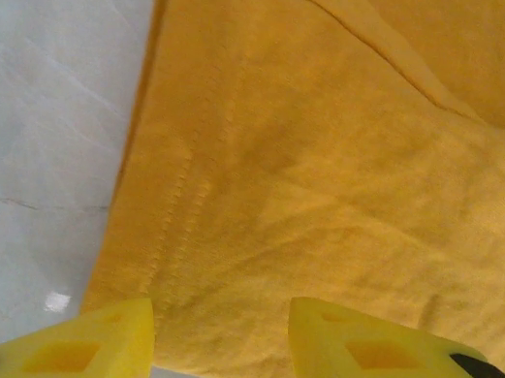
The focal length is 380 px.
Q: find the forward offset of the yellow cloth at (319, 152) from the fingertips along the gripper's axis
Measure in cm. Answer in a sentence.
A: In the pointing direction, the distance still to close between the jaws and the yellow cloth at (319, 152) is 2.1 centimeters.
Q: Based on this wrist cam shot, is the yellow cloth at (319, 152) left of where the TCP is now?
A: nope
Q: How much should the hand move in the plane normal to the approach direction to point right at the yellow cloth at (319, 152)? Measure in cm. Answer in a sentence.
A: To center the yellow cloth at (319, 152) on the tool axis, the gripper moves 2.5 centimeters right and 3.5 centimeters up.
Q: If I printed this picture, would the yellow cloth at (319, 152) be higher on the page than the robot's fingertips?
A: Yep.
